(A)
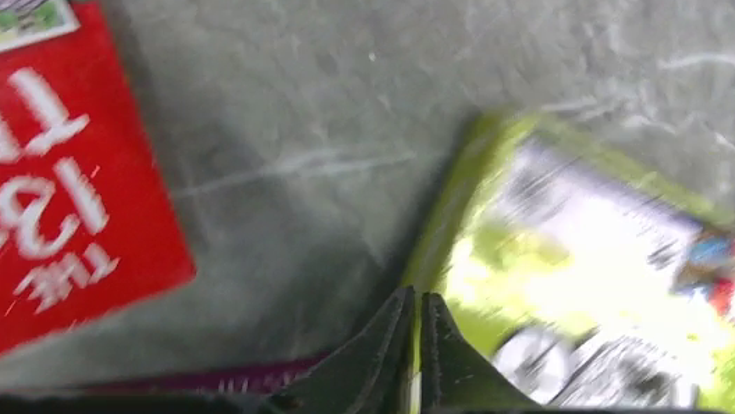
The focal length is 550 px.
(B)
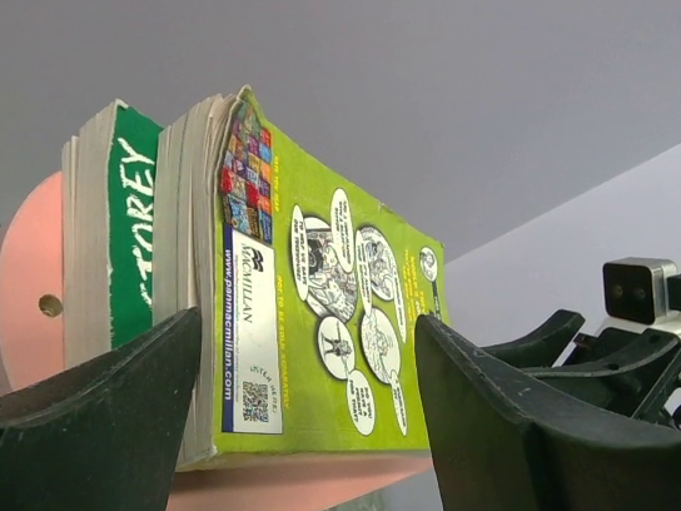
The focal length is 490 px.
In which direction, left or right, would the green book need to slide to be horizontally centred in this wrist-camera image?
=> right
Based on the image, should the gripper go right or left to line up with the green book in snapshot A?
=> right
